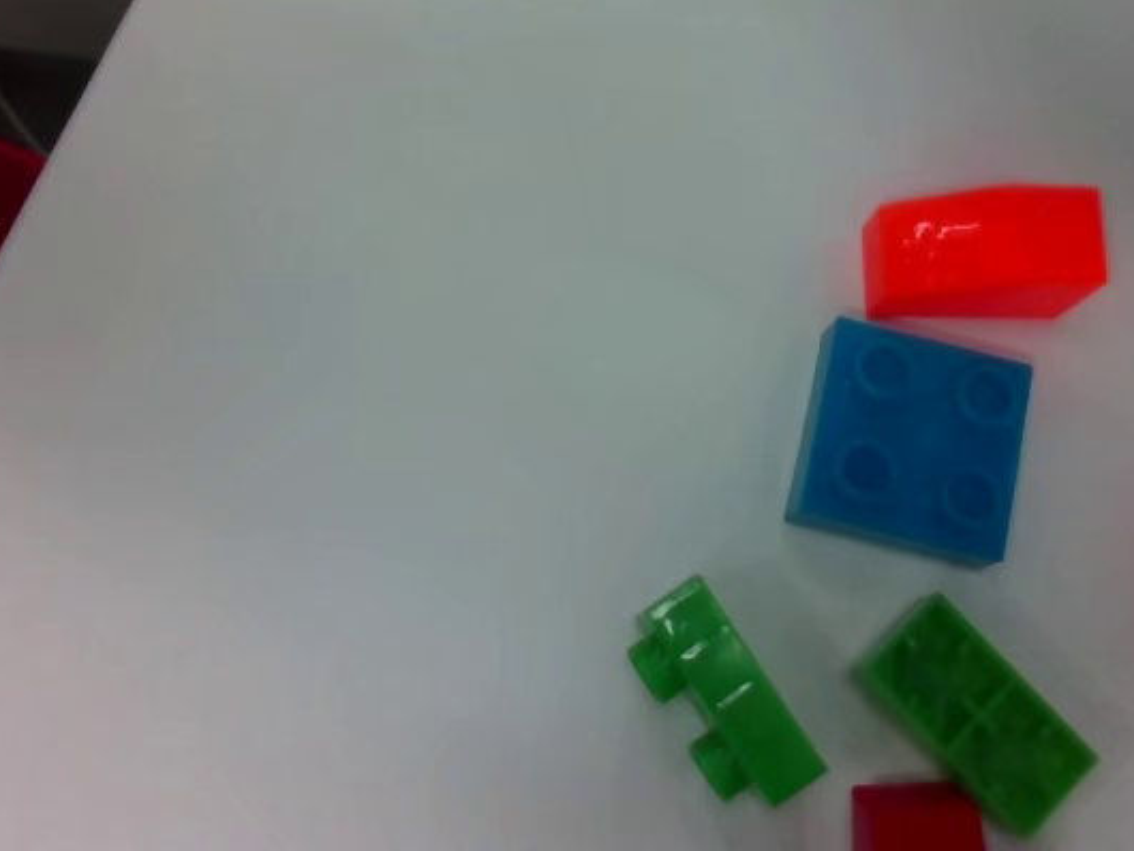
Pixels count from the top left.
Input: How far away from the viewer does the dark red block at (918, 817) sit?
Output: 17.8 centimeters.
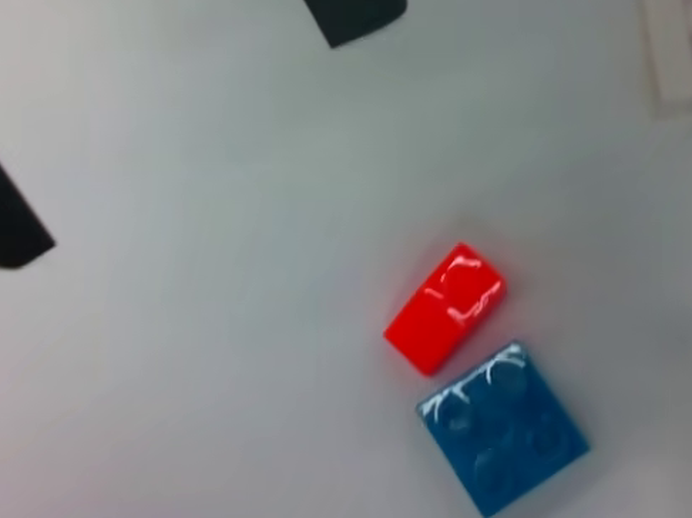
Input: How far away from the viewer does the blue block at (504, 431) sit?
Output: 21.0 centimeters.
